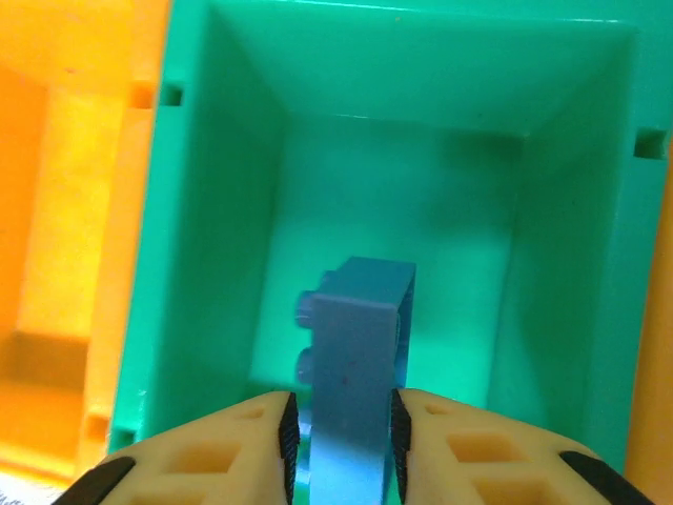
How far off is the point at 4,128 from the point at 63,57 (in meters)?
0.048

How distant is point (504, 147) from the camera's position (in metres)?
0.163

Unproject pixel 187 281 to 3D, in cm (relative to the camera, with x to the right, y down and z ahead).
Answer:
(-4.2, 0.8, 11.2)

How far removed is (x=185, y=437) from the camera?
6.9 cm

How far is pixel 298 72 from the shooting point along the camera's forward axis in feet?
0.454

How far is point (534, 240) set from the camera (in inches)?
5.42

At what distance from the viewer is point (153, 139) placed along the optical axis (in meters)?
0.103

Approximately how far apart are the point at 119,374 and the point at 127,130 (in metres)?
0.062

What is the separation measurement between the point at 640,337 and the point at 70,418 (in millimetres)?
211

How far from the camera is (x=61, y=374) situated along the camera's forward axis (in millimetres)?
193

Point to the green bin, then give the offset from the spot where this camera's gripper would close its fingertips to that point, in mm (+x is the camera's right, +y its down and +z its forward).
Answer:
(225,210), offset (-37, -49, 37)

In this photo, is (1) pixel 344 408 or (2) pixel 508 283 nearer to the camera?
(1) pixel 344 408

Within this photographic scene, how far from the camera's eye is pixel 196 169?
4.34 inches

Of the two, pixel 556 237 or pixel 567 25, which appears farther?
pixel 556 237

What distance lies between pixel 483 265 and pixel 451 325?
0.027 m

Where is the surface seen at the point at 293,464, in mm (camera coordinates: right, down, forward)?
(-10, 45, 87)

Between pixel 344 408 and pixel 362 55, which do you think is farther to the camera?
pixel 362 55

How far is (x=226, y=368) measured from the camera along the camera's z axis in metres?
0.149
